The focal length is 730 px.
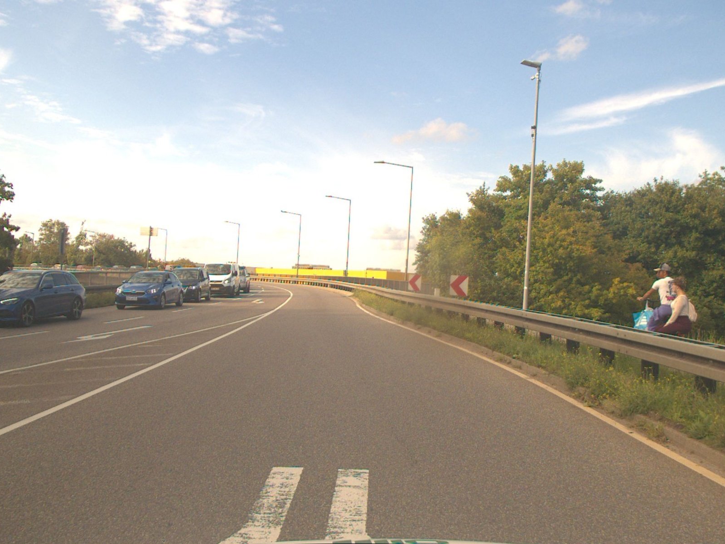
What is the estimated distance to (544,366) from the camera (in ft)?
36.9

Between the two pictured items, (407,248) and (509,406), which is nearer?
(509,406)

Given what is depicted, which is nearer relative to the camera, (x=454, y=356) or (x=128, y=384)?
(x=128, y=384)

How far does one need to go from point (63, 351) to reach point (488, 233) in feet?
112

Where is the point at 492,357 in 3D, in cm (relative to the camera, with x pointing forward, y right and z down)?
(1345, 238, 148)

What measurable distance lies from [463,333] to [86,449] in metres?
11.1

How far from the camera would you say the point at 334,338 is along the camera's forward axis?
54.0 feet

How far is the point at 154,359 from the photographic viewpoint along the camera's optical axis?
12392mm

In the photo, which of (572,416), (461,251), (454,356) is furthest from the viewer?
(461,251)

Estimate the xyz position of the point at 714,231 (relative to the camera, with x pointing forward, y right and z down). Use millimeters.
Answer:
(42897, 20522, -2236)

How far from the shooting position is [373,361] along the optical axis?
12518 millimetres

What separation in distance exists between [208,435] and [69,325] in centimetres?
1487

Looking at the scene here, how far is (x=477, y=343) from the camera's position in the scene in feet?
48.4

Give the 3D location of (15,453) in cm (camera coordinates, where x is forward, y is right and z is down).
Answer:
(600, -286, 143)

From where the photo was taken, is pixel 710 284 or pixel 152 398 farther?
pixel 710 284

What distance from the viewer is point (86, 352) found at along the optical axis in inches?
523

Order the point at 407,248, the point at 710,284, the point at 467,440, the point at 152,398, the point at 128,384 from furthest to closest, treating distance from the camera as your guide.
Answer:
the point at 407,248, the point at 710,284, the point at 128,384, the point at 152,398, the point at 467,440

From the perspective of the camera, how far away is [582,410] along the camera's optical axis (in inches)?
331

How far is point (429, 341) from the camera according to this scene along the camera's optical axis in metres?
16.4

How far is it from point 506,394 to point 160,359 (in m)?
6.07

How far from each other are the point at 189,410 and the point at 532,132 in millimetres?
19051

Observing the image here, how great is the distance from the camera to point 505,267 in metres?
36.7

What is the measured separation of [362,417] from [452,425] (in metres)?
0.96
